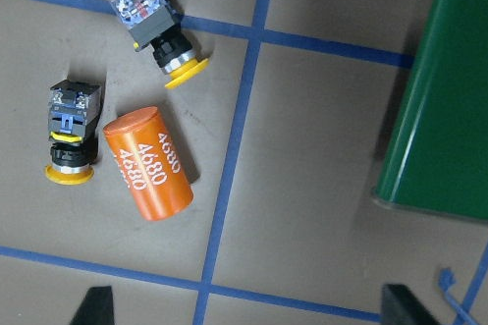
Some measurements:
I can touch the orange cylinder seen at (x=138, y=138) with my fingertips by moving 0.07 m left, 0.03 m up and 0.18 m forward.
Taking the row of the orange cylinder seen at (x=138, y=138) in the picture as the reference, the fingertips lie below it.
